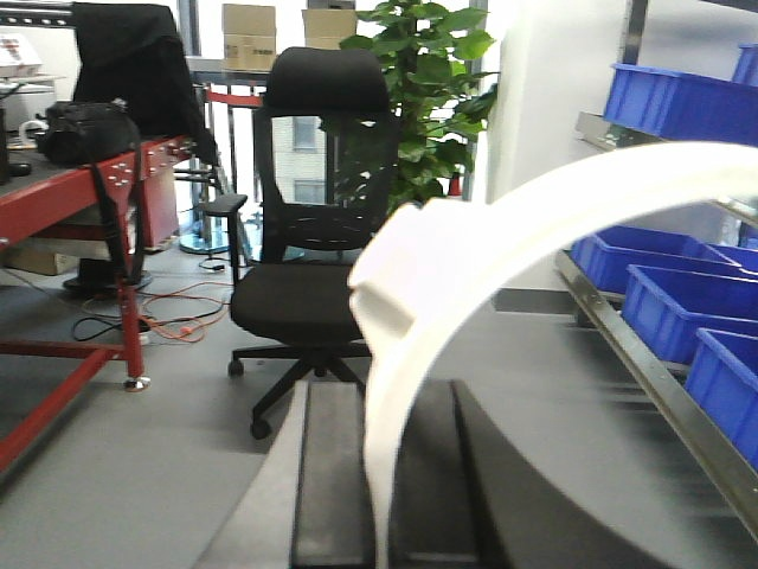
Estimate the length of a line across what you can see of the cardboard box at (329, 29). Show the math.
True size ≈ 23.3 cm
Edge pixels: (304, 29), (355, 29)
Size in the image = 355 − 304 = 51 px
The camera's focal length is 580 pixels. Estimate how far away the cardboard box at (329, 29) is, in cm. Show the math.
Depth = focal length × true size ÷ size in the image = 580 × 23.3 ÷ 51 = 265.0 cm
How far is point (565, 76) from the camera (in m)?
2.140
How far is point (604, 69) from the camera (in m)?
2.109
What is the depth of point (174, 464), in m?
1.623
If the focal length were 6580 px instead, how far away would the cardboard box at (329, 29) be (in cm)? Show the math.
Depth = focal length × true size ÷ size in the image = 6580 × 23.3 ÷ 51 = 3006.2 cm
